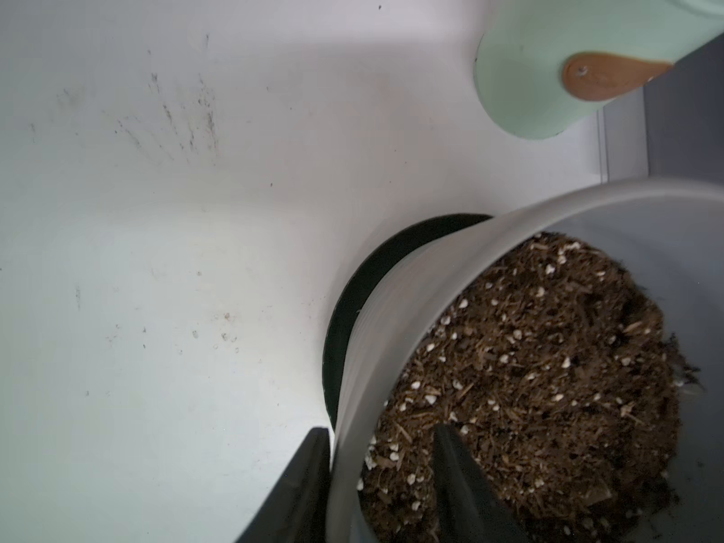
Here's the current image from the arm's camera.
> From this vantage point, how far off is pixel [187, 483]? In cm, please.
Approx. 25 cm.
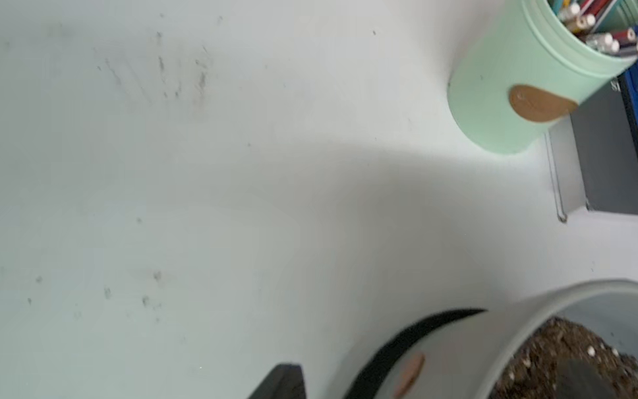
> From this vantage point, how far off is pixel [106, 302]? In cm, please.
Approx. 33 cm.
